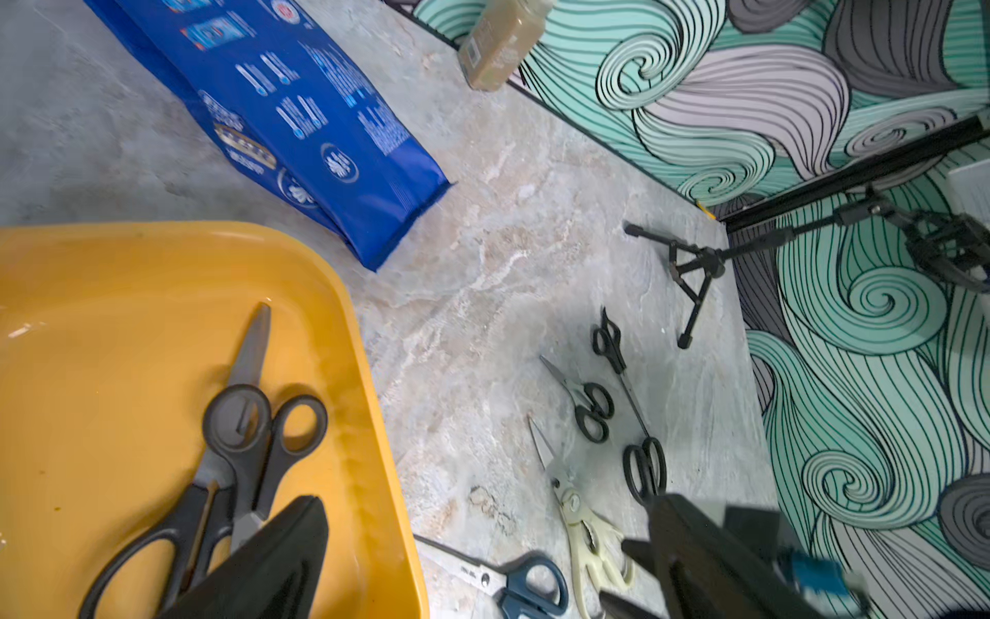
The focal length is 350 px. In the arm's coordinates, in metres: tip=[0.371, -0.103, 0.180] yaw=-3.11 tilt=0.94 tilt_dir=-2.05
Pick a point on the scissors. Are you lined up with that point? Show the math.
Scissors: at (589, 409)
Spot straight below the gripper: (352, 470)
Error right in the picture: about 0.255 m
Error up in the picture: about 0.046 m
Picture right, in the arm's axes = (cos(yaw), sin(yaw)) = (cos(-3.11), sin(-3.11)) = (-1.000, -0.032)
Picture up, in the arm's axes = (-sin(yaw), cos(yaw)) = (0.032, -1.000)
Move = error right * picture right + error up * picture up = 0.255 * (-1.000, -0.032) + 0.046 * (0.032, -1.000) = (-0.254, -0.054) m
Target = tip + move = (0.371, -0.103) + (-0.254, -0.054) = (0.117, -0.157) m
Length of the move = sqrt((-0.254)^2 + (-0.054)^2) = 0.260 m
Lined up (within 0.02 m)? 0.260 >= 0.02, so no
